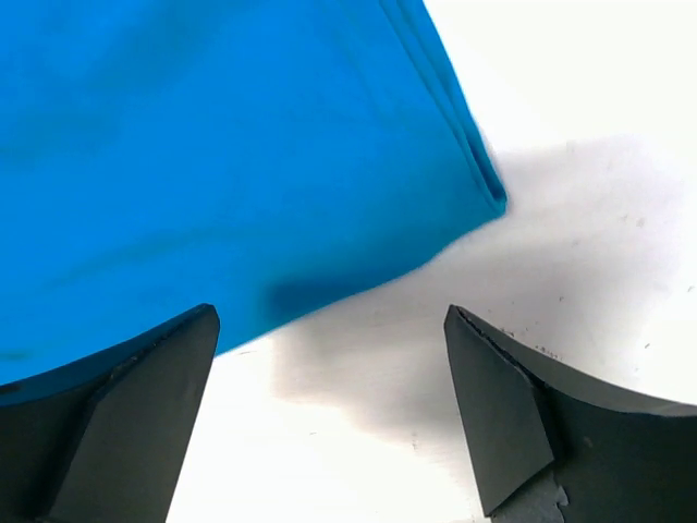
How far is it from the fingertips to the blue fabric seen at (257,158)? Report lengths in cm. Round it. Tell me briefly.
About 7cm straight-line.

